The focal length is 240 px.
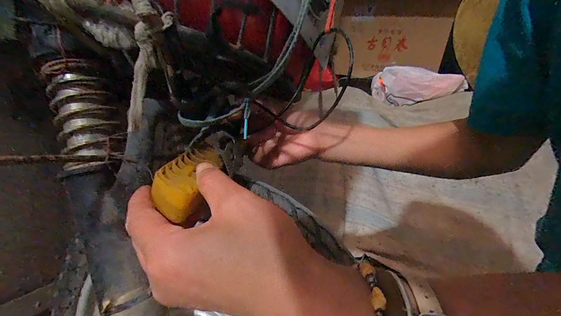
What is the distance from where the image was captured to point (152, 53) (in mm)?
164

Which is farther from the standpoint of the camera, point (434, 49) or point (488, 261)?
point (434, 49)

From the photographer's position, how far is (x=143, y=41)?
0.512ft

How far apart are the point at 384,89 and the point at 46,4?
1.01 meters

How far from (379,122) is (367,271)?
2.779 feet

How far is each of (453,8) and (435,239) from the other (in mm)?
952

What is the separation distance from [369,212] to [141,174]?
0.79m

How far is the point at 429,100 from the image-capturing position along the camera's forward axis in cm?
93.4

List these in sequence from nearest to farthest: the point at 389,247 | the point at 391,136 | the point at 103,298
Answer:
the point at 103,298 → the point at 391,136 → the point at 389,247

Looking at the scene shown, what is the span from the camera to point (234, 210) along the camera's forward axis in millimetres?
133

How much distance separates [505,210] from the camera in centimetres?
68.8

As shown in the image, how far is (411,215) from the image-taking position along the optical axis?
0.80 meters

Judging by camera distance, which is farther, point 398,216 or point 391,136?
point 398,216

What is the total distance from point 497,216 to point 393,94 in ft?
1.74

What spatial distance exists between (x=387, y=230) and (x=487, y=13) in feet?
3.60

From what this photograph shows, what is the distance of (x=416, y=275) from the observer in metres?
0.78

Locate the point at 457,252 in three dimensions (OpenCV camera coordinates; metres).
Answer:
(0.532, 0.285, 0.737)

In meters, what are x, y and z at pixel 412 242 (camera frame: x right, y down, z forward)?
(0.431, 0.277, 0.800)

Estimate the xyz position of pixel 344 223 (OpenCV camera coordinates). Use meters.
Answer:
(0.227, 0.231, 0.871)

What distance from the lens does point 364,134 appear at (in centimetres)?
30.1

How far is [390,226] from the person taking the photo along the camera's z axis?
82.6 cm

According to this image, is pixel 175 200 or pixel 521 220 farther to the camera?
pixel 521 220

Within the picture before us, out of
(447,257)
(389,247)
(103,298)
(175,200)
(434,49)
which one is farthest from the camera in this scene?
(434,49)
